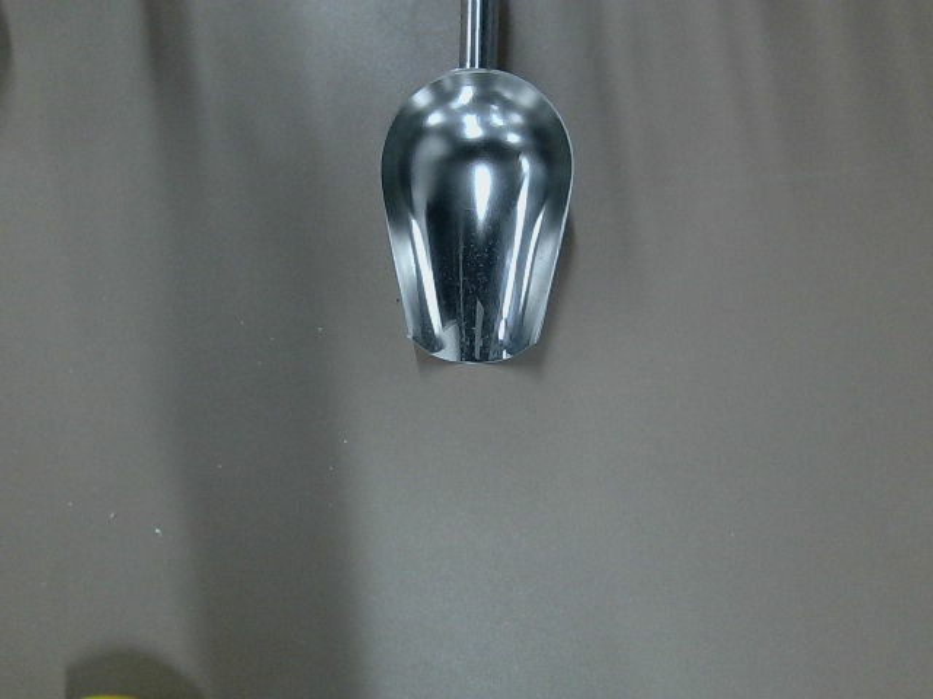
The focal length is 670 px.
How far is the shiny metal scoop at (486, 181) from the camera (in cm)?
33.5
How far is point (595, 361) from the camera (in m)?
0.371
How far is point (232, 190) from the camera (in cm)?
37.3
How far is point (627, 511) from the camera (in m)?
0.370
